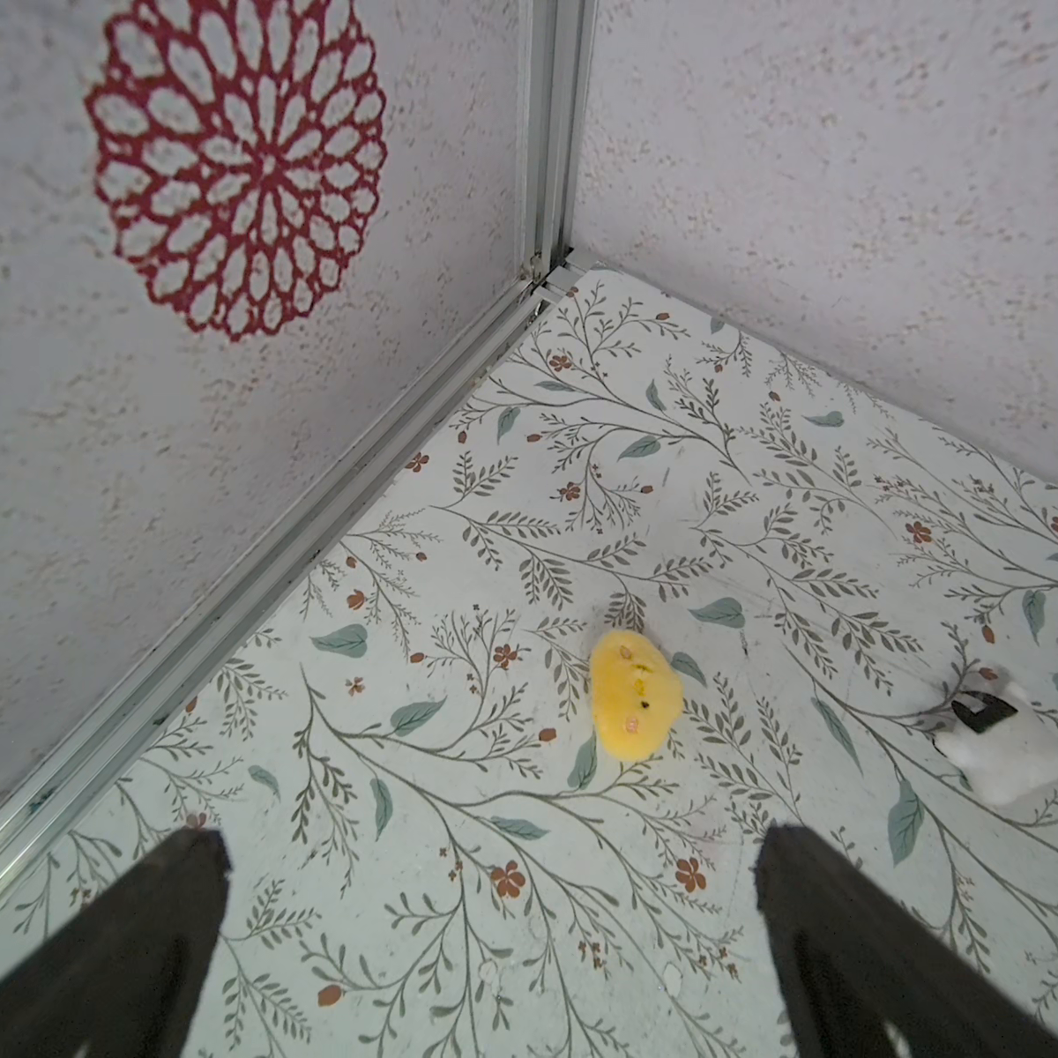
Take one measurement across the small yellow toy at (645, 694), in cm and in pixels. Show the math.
Actual size ≈ 4.7 cm
Edges: (592, 697), (683, 693)
Size in the image = √((683 - 592)² + (697 - 693)²) = 91 px
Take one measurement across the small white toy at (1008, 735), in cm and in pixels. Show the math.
Actual size ≈ 4.6 cm
Edges: (959, 768), (1037, 716)
Size in the image = √((1037 - 959)² + (768 - 716)²) = 94 px
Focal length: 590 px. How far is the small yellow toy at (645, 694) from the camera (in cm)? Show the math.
Depth = focal length × actual size / size in the image = 590 × 4.7 / 91 = 30.5 cm
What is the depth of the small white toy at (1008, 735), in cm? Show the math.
Depth = focal length × actual size / size in the image = 590 × 4.6 / 94 = 28.9 cm
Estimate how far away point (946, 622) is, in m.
0.35
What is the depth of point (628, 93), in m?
0.43
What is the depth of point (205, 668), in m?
0.36
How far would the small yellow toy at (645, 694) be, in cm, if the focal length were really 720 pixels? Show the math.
Depth = focal length × actual size / size in the image = 720 × 4.7 / 91 = 37.2 cm
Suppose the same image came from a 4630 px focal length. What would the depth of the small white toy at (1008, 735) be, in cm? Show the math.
Depth = focal length × actual size / size in the image = 4630 × 4.6 / 94 = 226.6 cm
